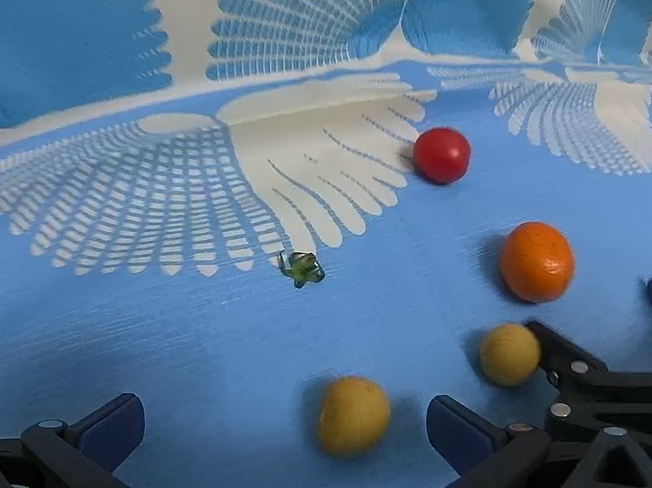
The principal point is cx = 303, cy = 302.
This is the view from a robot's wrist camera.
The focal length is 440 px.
Q1. position of the tiny green scrap wrt camera, x right, y up, z backward, units millimetres?
A1. (6, 12, -189)

